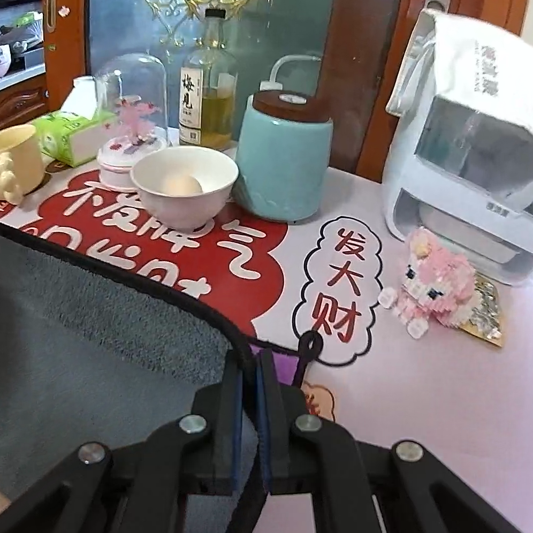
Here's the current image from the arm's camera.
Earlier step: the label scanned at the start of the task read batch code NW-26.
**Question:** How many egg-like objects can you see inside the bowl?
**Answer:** One

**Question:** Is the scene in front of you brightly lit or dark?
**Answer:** Brightly lit

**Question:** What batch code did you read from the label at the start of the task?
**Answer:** NW-26

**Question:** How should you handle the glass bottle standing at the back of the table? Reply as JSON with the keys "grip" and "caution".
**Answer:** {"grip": "close gently around the body and keep it upright", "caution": "it is breakable and holds liquid, so move slowly and avoid knocking nearby items"}

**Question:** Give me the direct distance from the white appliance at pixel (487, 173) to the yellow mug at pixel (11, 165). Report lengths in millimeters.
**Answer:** I'd say 557 millimetres.

